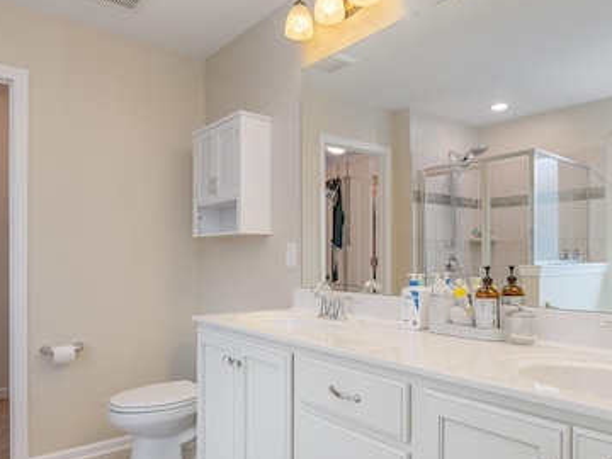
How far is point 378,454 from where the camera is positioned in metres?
1.22

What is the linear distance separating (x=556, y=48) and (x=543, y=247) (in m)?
0.62

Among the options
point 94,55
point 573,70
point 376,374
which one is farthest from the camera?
point 94,55

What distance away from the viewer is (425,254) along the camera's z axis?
6.14 feet

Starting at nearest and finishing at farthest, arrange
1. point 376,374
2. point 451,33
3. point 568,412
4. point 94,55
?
point 568,412
point 376,374
point 451,33
point 94,55

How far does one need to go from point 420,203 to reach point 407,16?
735 millimetres

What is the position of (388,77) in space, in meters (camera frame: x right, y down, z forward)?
(0.35, -0.63, 2.04)

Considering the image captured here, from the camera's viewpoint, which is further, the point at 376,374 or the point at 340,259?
the point at 340,259

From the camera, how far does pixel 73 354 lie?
8.48ft

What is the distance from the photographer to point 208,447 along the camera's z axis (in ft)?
6.32

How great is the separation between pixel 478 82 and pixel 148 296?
2213 mm

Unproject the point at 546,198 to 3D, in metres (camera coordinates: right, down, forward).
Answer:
(0.77, -0.10, 1.54)

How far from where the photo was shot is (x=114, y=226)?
286cm

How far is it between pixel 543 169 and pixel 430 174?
416 millimetres

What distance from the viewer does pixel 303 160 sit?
7.98 ft

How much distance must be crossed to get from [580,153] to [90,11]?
98.0 inches

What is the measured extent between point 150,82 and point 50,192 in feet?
3.00

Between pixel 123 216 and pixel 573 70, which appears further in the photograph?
pixel 123 216

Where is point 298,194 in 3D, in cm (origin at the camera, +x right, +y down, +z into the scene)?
(-4, -17, 246)

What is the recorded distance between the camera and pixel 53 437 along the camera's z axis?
2.56m

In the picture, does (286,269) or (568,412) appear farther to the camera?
(286,269)

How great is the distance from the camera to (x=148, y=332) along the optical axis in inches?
116

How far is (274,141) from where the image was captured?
8.63 feet
